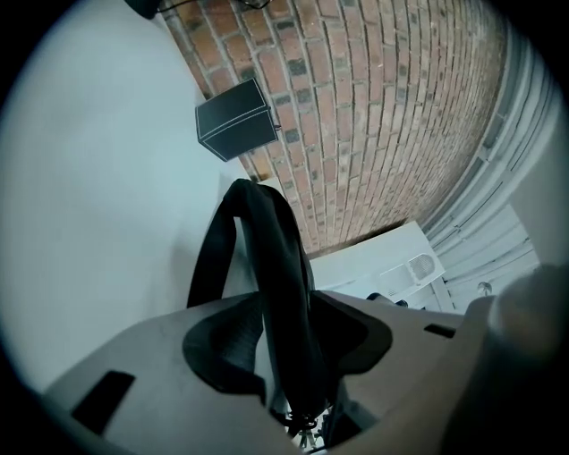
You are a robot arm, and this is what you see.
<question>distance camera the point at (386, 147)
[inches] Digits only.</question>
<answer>16.6</answer>
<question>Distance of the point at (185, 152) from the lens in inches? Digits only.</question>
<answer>5.4</answer>
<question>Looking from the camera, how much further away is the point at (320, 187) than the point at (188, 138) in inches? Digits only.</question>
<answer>16.0</answer>
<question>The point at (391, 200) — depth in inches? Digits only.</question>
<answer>29.4</answer>
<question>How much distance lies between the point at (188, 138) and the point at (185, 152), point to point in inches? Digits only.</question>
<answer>1.2</answer>
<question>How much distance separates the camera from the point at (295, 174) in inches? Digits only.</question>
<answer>18.7</answer>
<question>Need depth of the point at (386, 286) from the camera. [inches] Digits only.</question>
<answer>33.2</answer>
